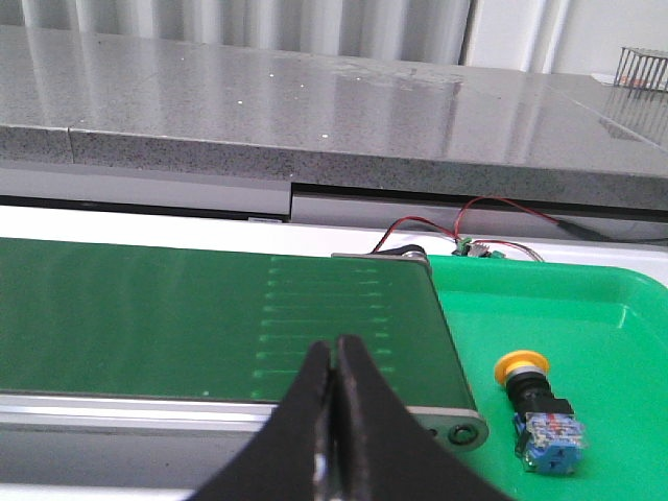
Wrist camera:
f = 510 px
The end effector points straight at the button at (538,410) after shifting 0.13 m to the right and 0.15 m down.
The axial distance from the jaws to the button at (538,410) is 0.17 m.
The Euclidean distance from the gripper fingertips to the green belt at (210,314) is 0.23 m.
The green tray at (585,314) lies roughly 0.43 m from the fingertips.
